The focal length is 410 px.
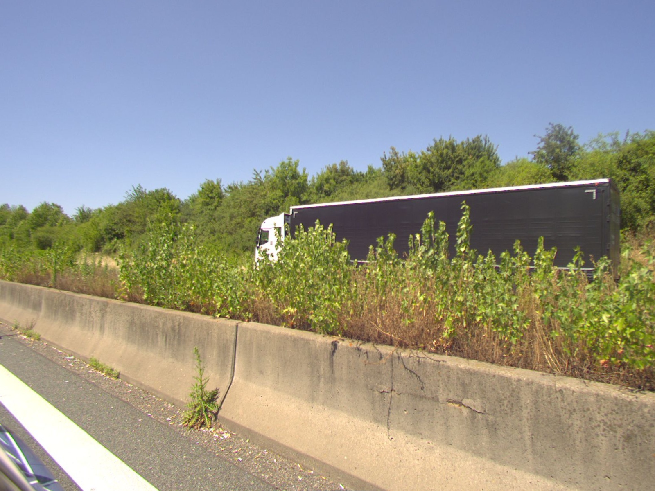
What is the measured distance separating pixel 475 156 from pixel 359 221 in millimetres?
17160

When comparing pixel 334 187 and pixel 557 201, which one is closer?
pixel 557 201

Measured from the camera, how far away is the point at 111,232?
65722 millimetres

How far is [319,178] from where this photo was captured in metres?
49.8

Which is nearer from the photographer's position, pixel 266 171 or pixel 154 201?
pixel 266 171

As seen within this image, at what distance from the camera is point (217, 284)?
407 cm

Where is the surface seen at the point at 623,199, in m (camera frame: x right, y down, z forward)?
(8.37, -1.26, 11.29)

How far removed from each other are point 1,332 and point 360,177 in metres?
40.0

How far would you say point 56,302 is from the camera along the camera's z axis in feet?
22.8

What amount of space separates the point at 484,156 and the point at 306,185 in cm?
2017

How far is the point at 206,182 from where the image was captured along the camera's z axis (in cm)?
5366

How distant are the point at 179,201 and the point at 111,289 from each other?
180 ft

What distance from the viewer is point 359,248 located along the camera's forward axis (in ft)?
10.7

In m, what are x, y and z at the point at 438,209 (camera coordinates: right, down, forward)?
(0.82, -0.26, 2.98)

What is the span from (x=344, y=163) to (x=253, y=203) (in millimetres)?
13723

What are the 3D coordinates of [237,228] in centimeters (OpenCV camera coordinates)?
(-961, -178, 4415)

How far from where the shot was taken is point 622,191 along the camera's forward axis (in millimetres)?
11269

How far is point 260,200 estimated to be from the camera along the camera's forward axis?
4434cm

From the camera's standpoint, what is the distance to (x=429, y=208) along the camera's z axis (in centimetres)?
298

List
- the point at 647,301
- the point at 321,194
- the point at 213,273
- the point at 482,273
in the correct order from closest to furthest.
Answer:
the point at 647,301
the point at 482,273
the point at 213,273
the point at 321,194

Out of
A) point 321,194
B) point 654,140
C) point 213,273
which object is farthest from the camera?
point 321,194

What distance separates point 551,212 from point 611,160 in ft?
47.1

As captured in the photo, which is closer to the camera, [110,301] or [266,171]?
[110,301]
